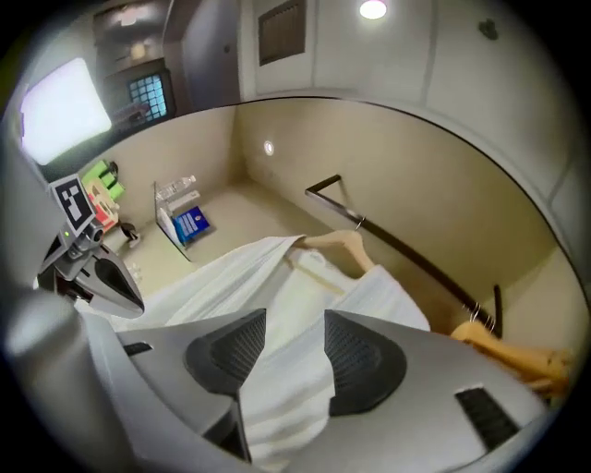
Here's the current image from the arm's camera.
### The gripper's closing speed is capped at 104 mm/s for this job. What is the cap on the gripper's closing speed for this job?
104 mm/s

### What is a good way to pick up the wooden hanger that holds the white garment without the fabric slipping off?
Grip it near the hook and keep it level.

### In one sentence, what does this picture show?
A wide-angle view past a gripper's grey and black jaws shows a white garment on a wooden hanger, a dark metal rail on a beige wall with more wooden hangers, and a few small items to the left.

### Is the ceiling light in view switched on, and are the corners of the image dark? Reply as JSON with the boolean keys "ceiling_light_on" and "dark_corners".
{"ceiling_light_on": true, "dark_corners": true}

### Can you tell how far the robe near 278,278 is from the camera? A rough figure will do.
Approx. 0.30 metres.

